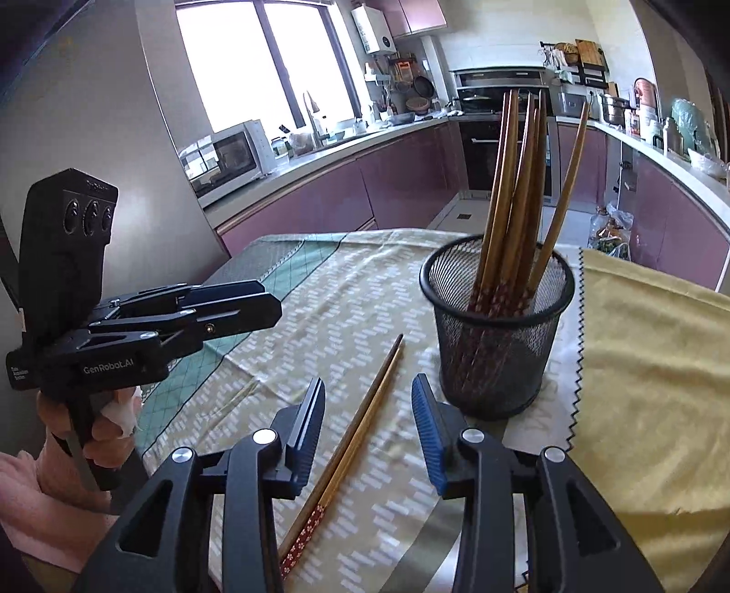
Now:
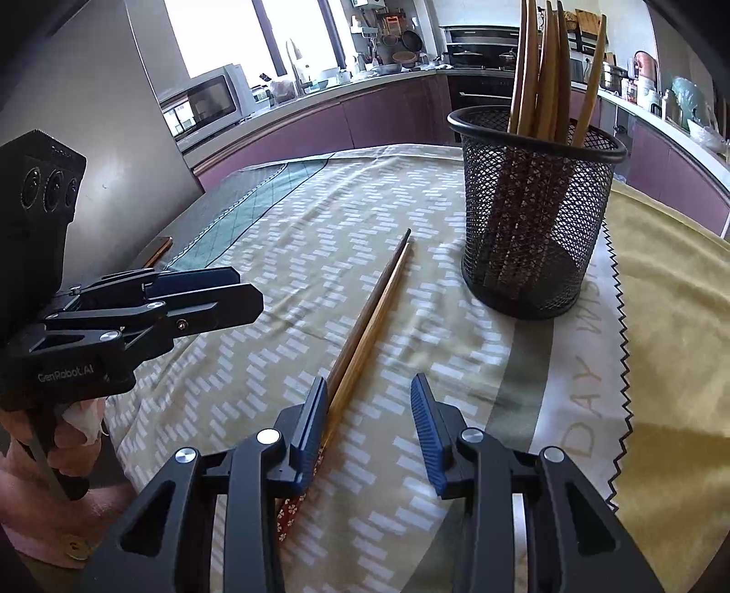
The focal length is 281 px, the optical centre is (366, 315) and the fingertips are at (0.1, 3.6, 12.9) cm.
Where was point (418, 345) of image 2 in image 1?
[396, 439]
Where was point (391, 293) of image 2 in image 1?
[382, 391]
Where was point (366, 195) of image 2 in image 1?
[370, 289]
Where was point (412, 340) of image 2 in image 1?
[393, 435]
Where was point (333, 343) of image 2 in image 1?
[336, 433]
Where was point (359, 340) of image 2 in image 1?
[356, 430]
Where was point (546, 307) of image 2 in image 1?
[501, 410]
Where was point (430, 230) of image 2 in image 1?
[419, 333]
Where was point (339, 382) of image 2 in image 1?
[339, 461]
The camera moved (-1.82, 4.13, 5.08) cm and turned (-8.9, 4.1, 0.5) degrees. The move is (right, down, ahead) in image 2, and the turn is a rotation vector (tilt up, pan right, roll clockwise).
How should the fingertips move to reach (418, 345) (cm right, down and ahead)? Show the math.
In image 1: (396, 439)
Lens distortion: too large to triangulate
Depth ≈ 14.2 cm
Right of the camera = (x - centre x) * depth / focal length = (418 - 366) * 14.2 / 281 = 2.6 cm
Down from the camera = (y - centre y) * depth / focal length = (345 - 315) * 14.2 / 281 = 1.5 cm
Offset = (right, down, depth) - fingertips = (2.6, 1.5, 14.2) - (0.1, 3.6, 12.9) = (2.5, -2.1, 1.3) cm
Between the fingers? no
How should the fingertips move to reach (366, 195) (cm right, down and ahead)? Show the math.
In image 1: (370, 289)
Lens distortion: too large to triangulate
Depth ≈ 26.1 cm
Right of the camera ≈ 0.0 cm
Down from the camera ≈ -12.0 cm
Offset = (right, down, depth) - fingertips = (0.0, -12.0, 26.1) - (0.1, 3.6, 12.9) = (-0.1, -15.6, 13.2) cm
Between the fingers? no
